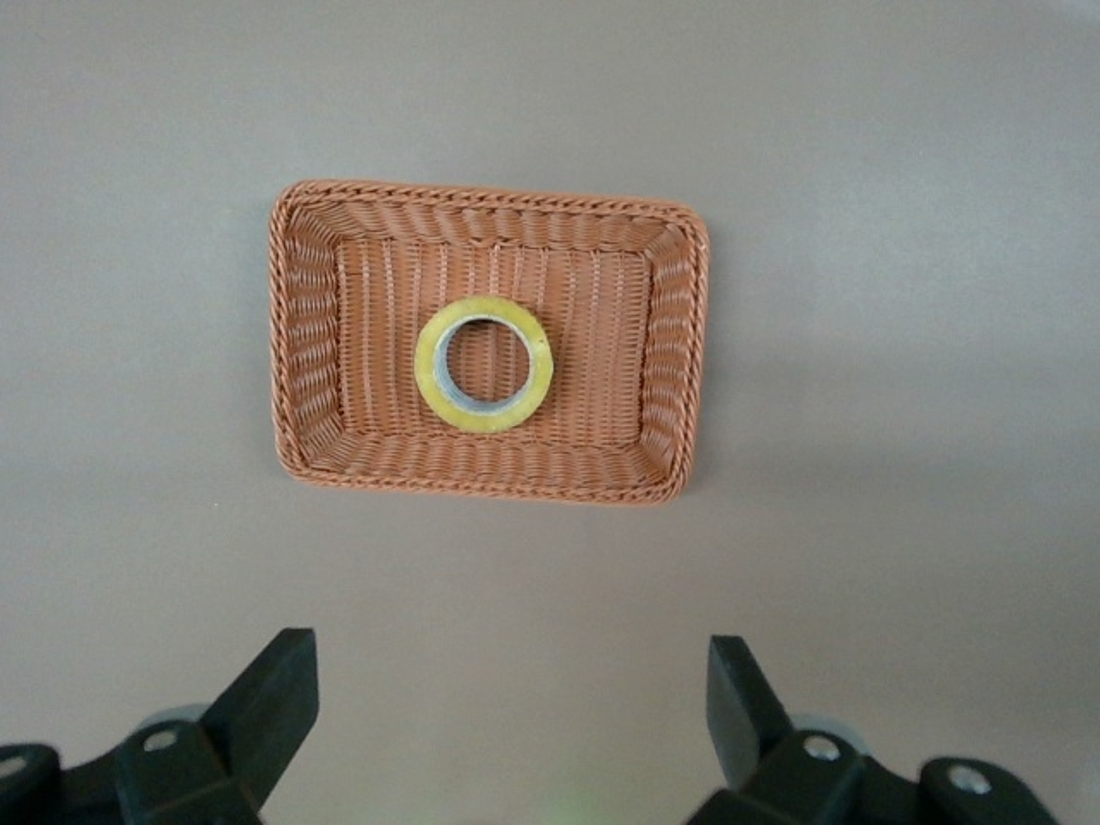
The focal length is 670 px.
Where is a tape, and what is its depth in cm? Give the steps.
Location: (468, 413)
Edge pixels: (415, 364), (552, 364)
Apparent span = 552 - 415 = 137 px
Physical span ≈ 11.3 cm
Distance from the camera = focal length × physical span / apparent span = 670 × 11.3 / 137 = 55.3 cm
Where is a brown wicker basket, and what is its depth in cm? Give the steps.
Location: (368, 256)
Edge pixels: (272, 329), (701, 355)
Apparent span = √((701 - 272)² + (355 - 329)²) = 430 px
Physical span ≈ 34.5 cm
Distance from the camera = focal length × physical span / apparent span = 670 × 34.5 / 430 = 53.8 cm
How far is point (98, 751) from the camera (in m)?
0.66
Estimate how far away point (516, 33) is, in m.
0.55
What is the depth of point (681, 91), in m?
0.56
